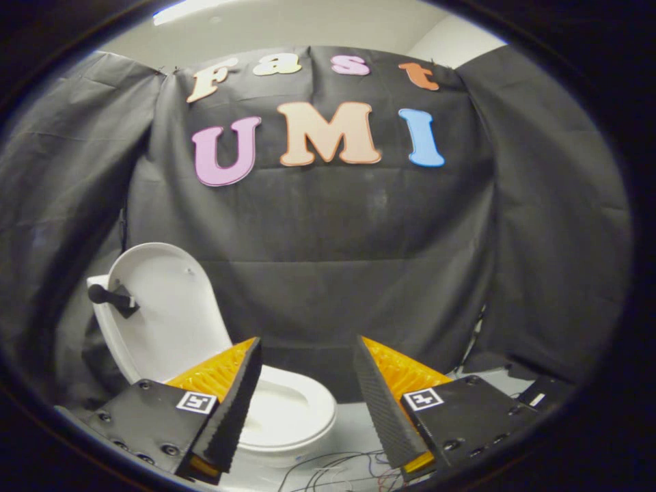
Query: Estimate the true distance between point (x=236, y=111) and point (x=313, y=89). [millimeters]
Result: About 308 millimeters.
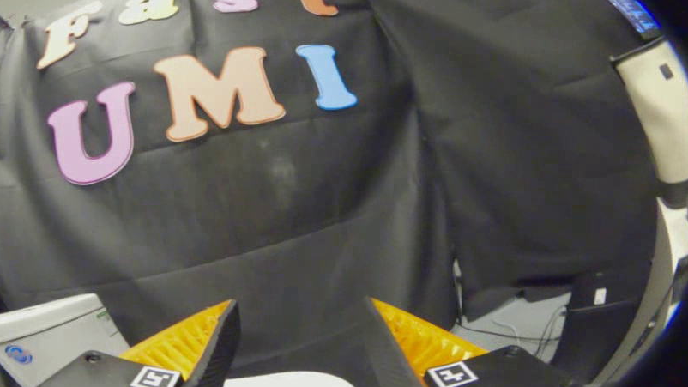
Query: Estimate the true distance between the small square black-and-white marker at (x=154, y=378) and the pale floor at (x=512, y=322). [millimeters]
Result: About 1078 millimeters.
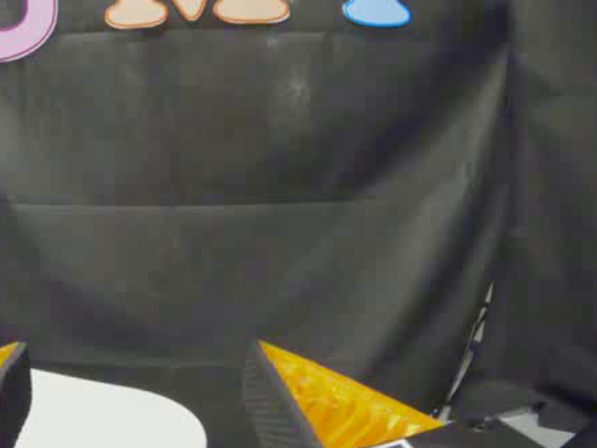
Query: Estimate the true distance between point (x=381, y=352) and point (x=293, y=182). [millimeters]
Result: About 453 millimeters.
